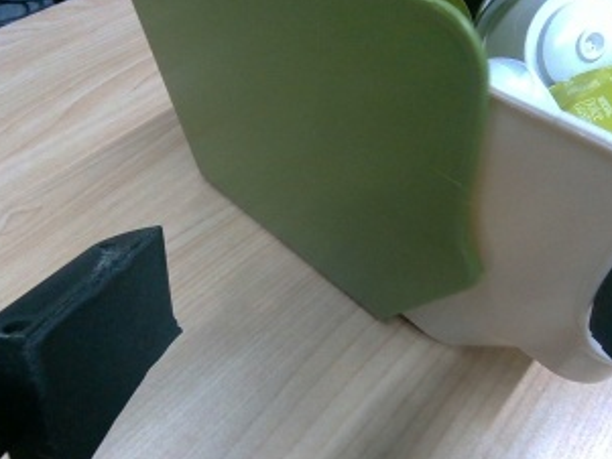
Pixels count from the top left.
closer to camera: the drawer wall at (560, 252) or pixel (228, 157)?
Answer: The drawer wall at (560, 252)
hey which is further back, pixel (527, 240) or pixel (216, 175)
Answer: Pixel (216, 175)
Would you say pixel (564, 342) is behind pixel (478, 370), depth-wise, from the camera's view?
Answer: No
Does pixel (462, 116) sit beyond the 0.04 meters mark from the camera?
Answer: Yes
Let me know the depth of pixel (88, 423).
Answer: 0.068 meters
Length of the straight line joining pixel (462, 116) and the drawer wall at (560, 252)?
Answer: 0.032 meters
